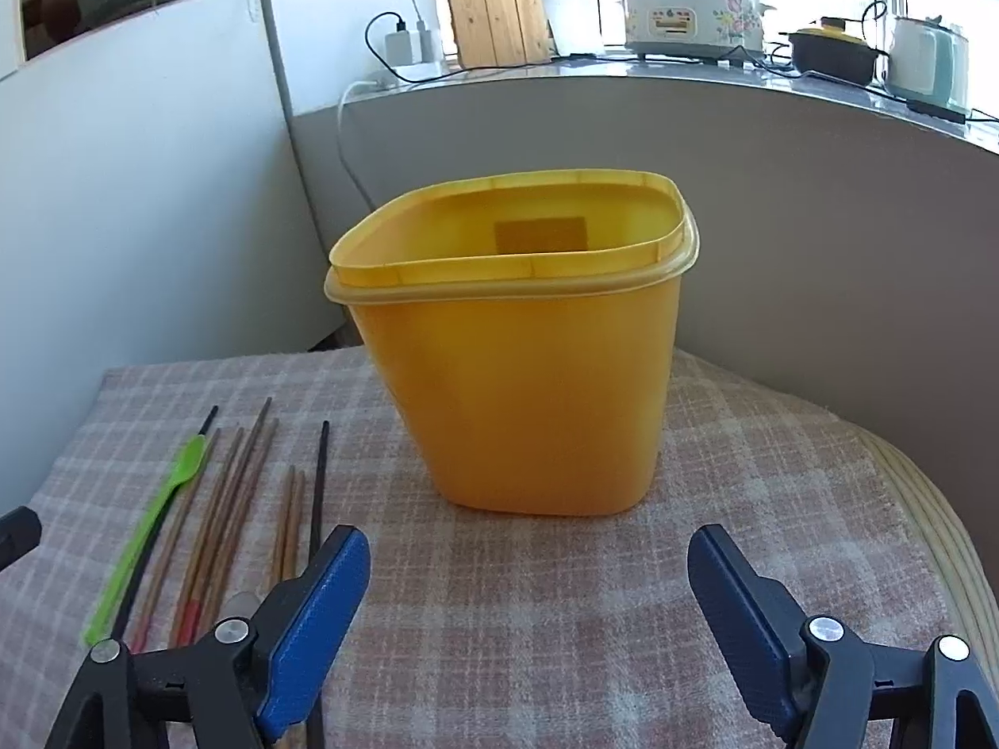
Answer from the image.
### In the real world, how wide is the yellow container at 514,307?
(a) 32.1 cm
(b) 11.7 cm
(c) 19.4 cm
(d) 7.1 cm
b

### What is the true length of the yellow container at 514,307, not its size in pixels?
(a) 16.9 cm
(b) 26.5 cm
a

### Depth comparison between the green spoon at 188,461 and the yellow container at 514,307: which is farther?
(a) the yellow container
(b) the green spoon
b

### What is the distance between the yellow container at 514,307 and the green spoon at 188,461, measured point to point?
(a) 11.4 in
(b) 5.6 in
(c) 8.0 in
a

